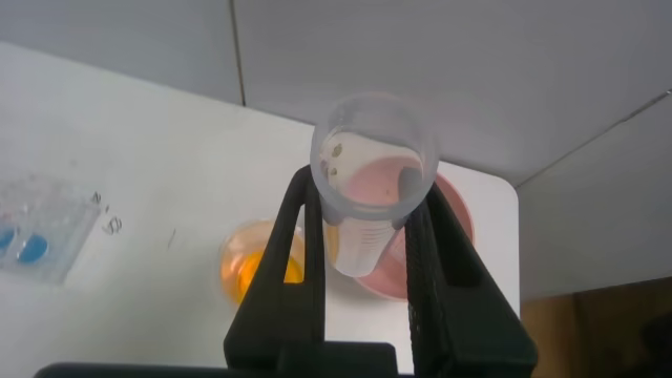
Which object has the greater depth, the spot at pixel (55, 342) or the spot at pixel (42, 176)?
The spot at pixel (42, 176).

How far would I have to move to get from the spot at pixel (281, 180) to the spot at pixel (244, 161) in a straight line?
Approximately 52 mm.

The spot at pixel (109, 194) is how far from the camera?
Approximately 378 mm.

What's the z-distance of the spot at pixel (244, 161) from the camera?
Approximately 421 mm.

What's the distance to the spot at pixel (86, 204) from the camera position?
Approximately 367 mm.

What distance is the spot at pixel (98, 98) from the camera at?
Approximately 425 mm.

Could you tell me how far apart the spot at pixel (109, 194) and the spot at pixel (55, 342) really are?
Approximately 152 mm.

